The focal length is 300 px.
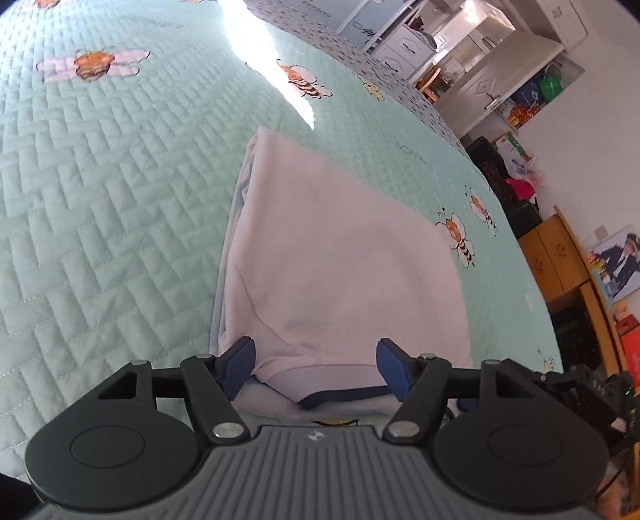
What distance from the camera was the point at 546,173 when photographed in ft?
4.754

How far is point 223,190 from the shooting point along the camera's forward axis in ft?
0.684

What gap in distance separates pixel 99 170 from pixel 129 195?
0.032 metres

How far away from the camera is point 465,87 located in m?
2.005

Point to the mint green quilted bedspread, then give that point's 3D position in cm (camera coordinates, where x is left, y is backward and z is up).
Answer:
(100,200), at (13.3, -14.2, 4.1)

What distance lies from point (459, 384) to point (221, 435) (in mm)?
74

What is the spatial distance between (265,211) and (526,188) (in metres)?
1.909

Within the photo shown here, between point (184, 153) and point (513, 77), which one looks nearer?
point (184, 153)

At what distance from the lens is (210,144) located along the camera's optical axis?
0.224 metres

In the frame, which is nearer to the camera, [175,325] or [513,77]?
[175,325]

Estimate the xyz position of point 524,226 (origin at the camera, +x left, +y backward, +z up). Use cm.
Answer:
(-102.6, -119.6, 20.5)

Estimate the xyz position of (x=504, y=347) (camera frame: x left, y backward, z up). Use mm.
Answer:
(-295, -387, -127)

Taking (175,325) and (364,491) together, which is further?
(175,325)

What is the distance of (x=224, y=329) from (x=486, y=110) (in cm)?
242.9

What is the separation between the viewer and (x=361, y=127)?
0.458 meters

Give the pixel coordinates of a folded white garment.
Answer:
(340, 255)

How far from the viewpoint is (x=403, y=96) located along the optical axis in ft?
3.034

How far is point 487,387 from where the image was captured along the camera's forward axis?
0.071m

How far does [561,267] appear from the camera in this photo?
3.247 ft
